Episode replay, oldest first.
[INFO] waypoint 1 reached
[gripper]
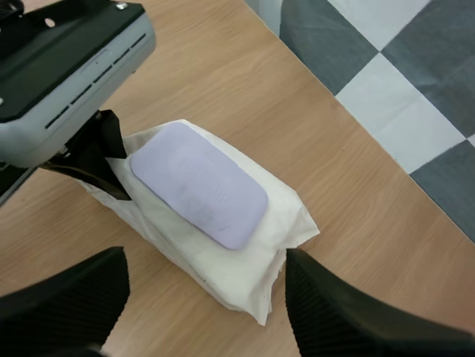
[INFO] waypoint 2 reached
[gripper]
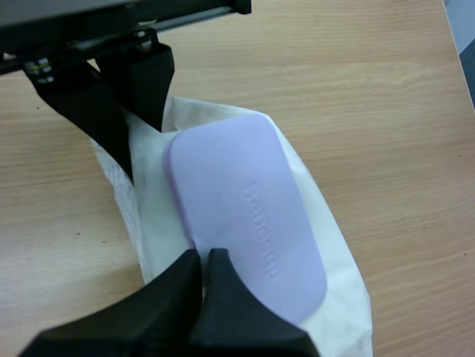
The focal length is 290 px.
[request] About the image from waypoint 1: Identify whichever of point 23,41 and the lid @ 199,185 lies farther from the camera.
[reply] The lid @ 199,185.
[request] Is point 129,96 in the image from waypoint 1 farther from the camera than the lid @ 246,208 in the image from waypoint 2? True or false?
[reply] True.
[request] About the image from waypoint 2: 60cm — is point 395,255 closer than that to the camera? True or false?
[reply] True.
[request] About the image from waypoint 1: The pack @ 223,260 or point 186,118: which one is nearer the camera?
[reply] The pack @ 223,260.
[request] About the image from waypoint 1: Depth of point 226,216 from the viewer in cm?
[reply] About 23.9cm.
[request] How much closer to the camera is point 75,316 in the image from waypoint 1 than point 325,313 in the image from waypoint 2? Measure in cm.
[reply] 6.5cm.
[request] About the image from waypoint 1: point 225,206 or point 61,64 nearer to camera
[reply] Point 61,64.
